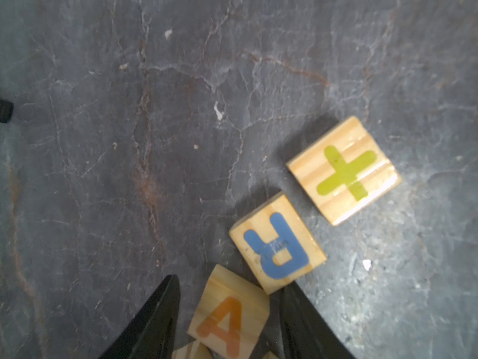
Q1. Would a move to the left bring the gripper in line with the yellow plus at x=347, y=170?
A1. No.

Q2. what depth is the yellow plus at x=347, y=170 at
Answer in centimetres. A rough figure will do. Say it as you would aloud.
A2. Eight centimetres.

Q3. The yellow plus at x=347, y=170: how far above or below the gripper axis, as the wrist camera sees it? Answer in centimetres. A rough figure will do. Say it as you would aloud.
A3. Up five centimetres.

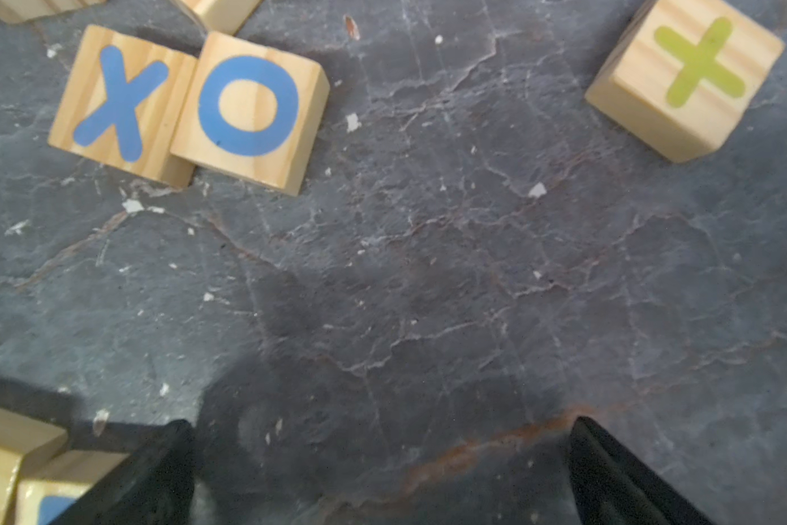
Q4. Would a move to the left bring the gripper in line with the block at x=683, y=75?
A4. No.

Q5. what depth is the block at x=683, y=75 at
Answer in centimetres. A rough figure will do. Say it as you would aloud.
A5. Nine centimetres.

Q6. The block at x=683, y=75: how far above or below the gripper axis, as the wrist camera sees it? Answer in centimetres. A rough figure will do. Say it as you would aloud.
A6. Up eight centimetres.

